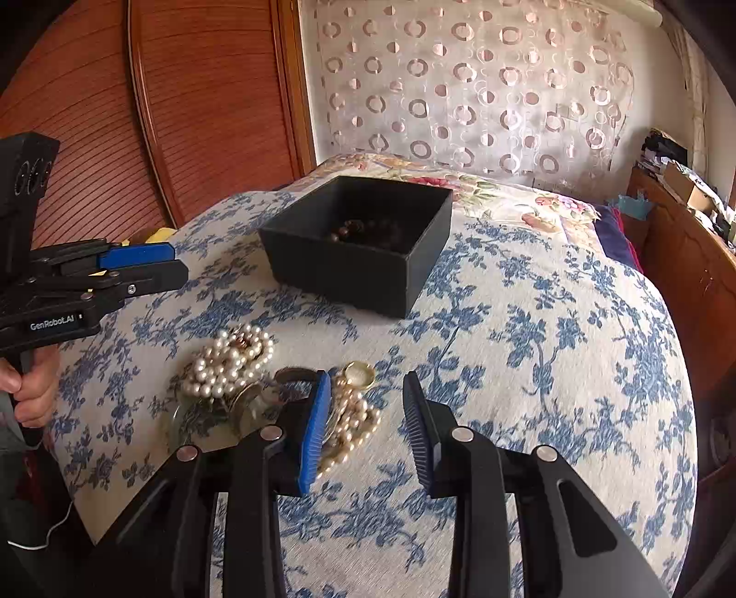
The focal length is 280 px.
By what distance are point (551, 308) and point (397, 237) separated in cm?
16.1

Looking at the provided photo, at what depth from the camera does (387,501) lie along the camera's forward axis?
0.12 metres

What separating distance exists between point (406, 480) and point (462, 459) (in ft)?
0.26

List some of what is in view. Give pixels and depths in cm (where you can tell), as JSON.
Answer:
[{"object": "brown bead bracelet", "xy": [368, 230]}, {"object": "gold pendant", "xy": [359, 375], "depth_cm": 17.9}, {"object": "black open box", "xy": [341, 272], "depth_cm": 20.1}]

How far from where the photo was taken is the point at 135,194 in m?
0.62

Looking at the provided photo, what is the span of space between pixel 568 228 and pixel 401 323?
103.5cm

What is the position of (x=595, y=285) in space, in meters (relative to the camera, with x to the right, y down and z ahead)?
(0.234, -0.025, 0.219)

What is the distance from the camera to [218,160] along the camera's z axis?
0.86 m

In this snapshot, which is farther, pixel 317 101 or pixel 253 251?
pixel 317 101

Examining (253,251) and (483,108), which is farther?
(483,108)

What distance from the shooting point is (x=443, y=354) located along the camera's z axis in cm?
18.5

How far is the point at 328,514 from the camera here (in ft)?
0.39

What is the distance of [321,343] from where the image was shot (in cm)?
20.0

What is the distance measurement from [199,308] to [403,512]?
238 mm

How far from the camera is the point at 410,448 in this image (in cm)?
14.2

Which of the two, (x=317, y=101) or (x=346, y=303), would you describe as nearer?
(x=346, y=303)

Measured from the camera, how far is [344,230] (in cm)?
28.1

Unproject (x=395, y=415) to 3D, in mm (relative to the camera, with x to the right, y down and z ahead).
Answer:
(17, 61, 157)
